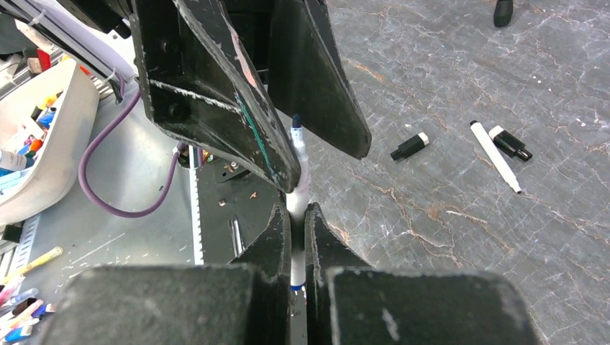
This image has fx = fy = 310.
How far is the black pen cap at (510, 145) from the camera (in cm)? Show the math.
Physical size ≈ 4.2 cm
Opposite edges: (490, 130), (529, 159)
Size in the image = sqrt((529 - 490)^2 + (159 - 130)^2) = 49 px
Distance = focal length * physical size / size in the image = 310 * 4.2 / 49 = 26.6 cm
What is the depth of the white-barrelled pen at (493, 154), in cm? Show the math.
Physical size ≈ 8.1 cm
Opposite edges: (472, 121), (519, 192)
Size in the image = sqrt((519 - 472)^2 + (192 - 121)^2) = 85 px
Distance = focal length * physical size / size in the image = 310 * 8.1 / 85 = 29.5 cm
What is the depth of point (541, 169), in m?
0.269
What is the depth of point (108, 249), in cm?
44.6
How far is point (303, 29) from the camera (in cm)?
14.8
